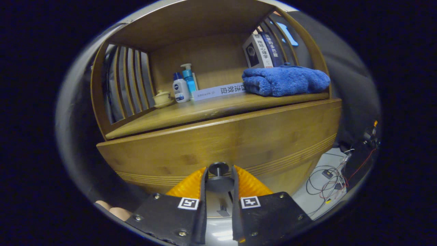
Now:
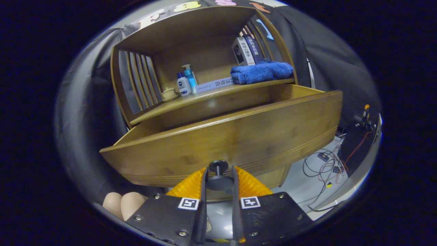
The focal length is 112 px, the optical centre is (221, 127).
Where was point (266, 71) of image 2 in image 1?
[302, 80]
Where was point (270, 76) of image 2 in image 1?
[306, 87]
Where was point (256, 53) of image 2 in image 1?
[275, 55]
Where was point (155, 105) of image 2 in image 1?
[144, 111]
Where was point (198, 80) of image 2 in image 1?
[199, 84]
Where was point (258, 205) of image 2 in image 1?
on the gripper
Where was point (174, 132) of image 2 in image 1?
moved
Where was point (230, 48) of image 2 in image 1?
[241, 48]
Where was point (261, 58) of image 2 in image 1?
[282, 61]
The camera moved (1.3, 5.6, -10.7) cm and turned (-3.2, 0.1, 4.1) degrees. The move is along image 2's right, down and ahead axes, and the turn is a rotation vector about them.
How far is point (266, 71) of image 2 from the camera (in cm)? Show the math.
Match in image 1: (302, 80)
Lens distortion: too large to triangulate
Depth by eye: about 23.6 cm
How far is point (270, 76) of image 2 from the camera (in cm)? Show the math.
Match in image 1: (306, 87)
Lens distortion: too large to triangulate
Depth by eye: about 24.4 cm
